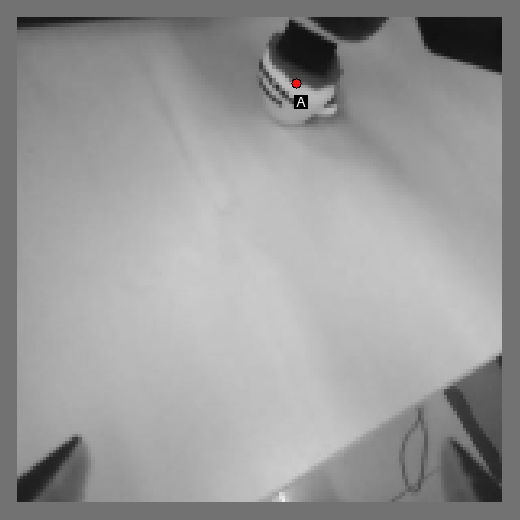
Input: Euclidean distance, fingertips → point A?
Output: 247 millimeters
